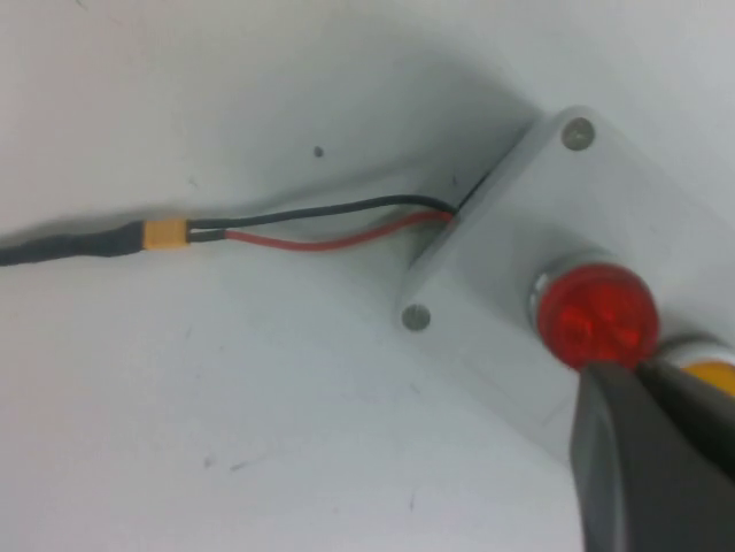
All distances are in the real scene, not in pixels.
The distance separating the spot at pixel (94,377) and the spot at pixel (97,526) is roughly 6.4 cm.
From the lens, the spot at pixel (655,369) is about 10.7 cm away.
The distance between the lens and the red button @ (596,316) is 15.7 cm.
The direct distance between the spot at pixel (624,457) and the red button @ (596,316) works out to 9.5 cm.
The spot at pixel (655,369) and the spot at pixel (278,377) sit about 17.5 cm from each other.
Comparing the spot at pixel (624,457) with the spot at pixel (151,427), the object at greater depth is the spot at pixel (151,427).
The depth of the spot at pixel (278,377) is 26.3 cm.
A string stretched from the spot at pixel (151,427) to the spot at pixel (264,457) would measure 4.7 cm.
